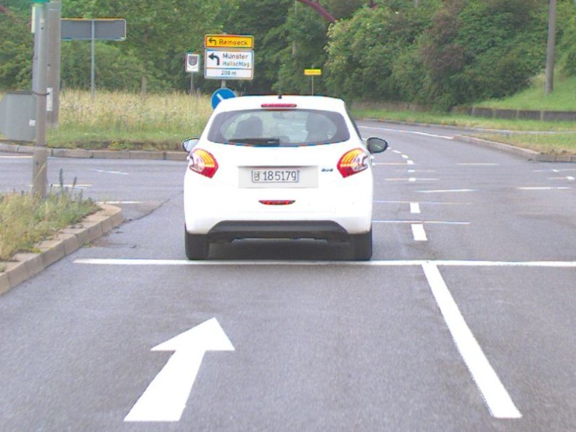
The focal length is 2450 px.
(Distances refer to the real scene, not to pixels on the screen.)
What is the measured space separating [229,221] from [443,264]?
2001 mm

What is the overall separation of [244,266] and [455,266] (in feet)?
5.93

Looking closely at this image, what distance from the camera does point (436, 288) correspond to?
18.9m

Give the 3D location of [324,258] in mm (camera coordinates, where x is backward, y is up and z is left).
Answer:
(-21706, -379, -323)

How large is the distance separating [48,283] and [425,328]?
430 cm

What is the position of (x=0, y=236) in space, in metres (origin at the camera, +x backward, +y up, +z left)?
(-19.89, -0.17, 2.34)

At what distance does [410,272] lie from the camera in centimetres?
2047

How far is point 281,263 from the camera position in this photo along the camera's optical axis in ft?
70.5

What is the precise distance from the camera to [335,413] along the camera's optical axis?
460 inches

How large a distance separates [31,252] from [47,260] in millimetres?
168

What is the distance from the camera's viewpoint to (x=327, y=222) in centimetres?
2052

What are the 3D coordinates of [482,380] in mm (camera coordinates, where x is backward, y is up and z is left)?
(-13088, -874, -1040)

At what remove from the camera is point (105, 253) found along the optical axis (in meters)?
22.5

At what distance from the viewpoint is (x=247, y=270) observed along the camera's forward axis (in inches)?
810

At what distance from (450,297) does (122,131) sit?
31907 millimetres

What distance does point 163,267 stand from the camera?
68.5 ft

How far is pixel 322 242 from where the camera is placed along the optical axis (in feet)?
70.1

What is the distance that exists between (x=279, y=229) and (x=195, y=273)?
998 millimetres
